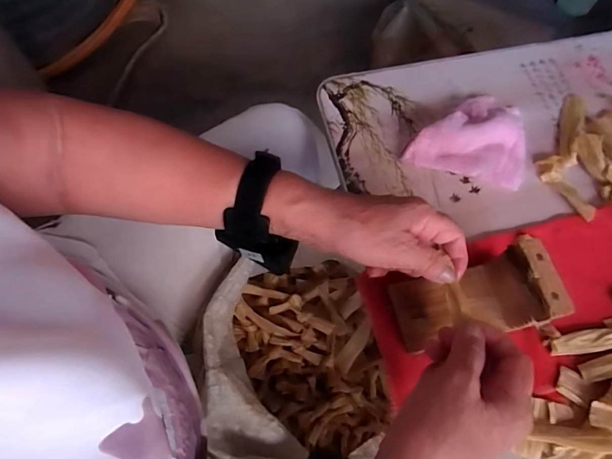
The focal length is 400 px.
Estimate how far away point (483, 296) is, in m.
0.293
